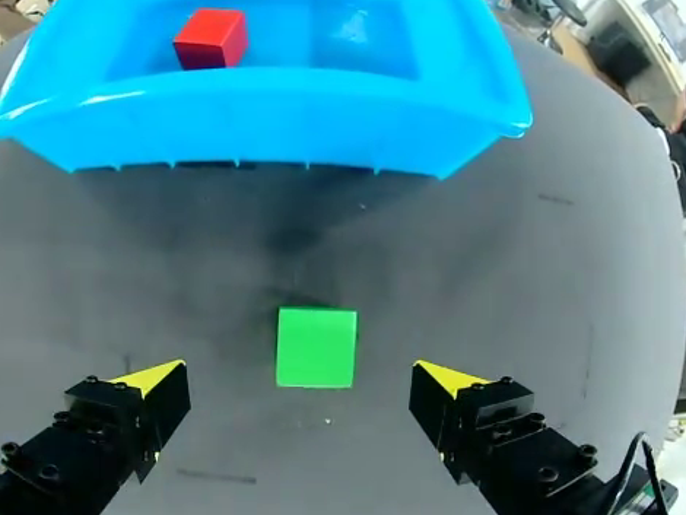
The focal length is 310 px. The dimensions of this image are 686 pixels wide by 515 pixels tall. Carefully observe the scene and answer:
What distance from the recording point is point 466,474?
0.219 feet

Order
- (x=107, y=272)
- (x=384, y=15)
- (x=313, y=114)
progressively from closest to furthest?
(x=313, y=114)
(x=107, y=272)
(x=384, y=15)

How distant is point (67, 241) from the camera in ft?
0.389

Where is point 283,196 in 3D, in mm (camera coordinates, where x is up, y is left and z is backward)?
(29, 28, -144)

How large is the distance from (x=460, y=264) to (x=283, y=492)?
151 millimetres

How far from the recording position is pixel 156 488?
111 millimetres

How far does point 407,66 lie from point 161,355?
0.698ft

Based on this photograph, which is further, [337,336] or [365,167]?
[365,167]

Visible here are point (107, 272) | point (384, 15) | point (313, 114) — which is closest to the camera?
point (313, 114)

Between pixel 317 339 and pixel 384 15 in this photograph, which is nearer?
pixel 317 339

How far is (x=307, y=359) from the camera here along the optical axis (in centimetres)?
10.8

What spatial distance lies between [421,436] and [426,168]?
0.453ft

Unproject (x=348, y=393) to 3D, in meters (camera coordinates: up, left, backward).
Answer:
(-0.064, -0.003, -0.136)

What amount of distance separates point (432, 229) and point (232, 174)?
104 mm

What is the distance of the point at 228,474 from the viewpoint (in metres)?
0.120

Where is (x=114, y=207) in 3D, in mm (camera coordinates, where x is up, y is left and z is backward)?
(26, 117, -127)

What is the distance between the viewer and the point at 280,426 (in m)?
0.129

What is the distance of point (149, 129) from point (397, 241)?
0.122 metres

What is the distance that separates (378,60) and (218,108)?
119 millimetres

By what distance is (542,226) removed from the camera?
0.556 feet

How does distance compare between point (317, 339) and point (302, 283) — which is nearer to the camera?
point (317, 339)

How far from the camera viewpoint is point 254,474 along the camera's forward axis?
0.122 meters

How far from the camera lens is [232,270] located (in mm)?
135
